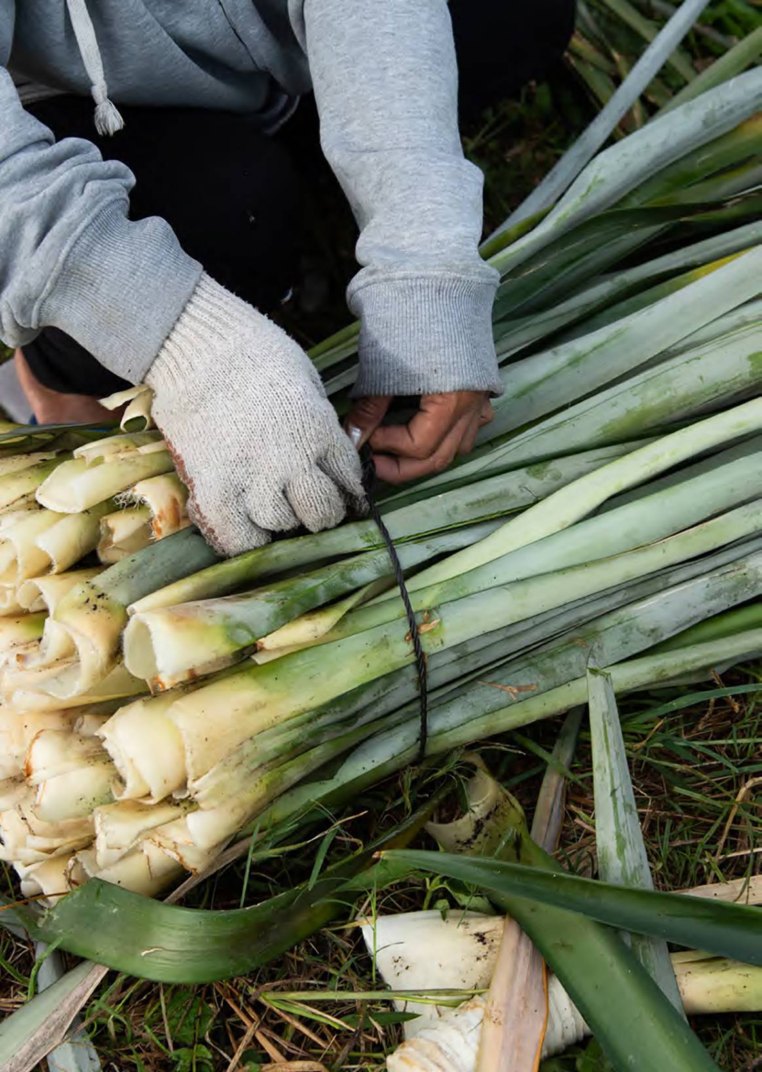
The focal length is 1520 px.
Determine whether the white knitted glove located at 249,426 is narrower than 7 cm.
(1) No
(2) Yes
1
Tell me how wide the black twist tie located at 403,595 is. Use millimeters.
4 mm.
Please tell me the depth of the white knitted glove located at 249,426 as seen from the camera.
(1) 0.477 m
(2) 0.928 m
2
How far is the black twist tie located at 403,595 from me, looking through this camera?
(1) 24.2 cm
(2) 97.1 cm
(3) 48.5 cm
2
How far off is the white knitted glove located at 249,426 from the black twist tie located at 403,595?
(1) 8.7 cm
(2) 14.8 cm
2
